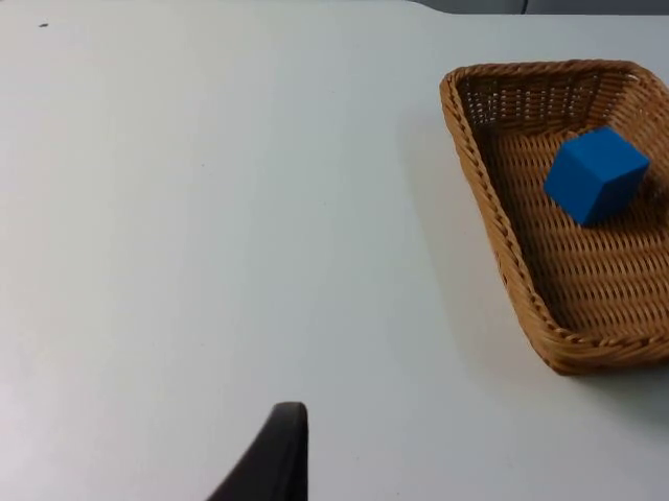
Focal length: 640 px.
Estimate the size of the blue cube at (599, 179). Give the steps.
Real size ≈ 7.4 cm
Endpoints: (560, 149), (629, 202)
Size in pixels = √((629 − 560)² + (202 − 149)²) = 87 px
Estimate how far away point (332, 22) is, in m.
0.723
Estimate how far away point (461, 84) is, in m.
0.560
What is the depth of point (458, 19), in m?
0.738
